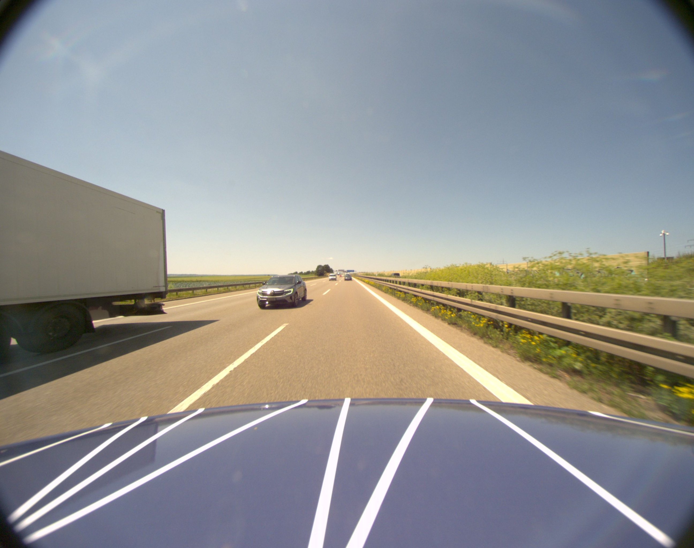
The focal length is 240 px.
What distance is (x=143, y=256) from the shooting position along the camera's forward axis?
765 centimetres

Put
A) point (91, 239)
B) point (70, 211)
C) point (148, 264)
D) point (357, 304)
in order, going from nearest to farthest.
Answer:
point (70, 211)
point (91, 239)
point (148, 264)
point (357, 304)

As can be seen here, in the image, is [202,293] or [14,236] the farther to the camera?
[202,293]

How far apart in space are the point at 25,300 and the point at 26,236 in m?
1.27

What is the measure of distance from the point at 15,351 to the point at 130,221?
399cm

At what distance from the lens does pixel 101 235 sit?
250 inches

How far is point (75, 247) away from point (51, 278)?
2.91 ft

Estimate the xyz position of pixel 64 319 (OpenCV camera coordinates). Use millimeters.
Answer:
(-6398, 966, 5490)

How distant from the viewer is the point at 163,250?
8486mm

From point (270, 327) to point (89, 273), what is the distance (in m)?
4.66

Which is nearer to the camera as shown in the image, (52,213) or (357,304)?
(52,213)

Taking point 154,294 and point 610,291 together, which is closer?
point 610,291

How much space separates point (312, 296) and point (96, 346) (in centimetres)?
1274

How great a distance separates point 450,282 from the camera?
8.81m

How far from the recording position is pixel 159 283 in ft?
27.1

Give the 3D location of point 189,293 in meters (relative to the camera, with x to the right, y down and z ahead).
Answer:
(-13.36, 1.40, 20.47)

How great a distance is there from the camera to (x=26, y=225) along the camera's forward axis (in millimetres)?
4861

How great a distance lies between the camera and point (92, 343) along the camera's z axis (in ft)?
21.4

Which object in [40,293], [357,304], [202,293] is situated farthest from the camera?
[202,293]

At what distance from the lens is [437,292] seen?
34.5 ft

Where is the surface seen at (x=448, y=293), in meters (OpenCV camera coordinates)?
(3.61, 0.62, 8.74)

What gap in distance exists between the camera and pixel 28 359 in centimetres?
534

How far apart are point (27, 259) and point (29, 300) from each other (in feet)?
2.64
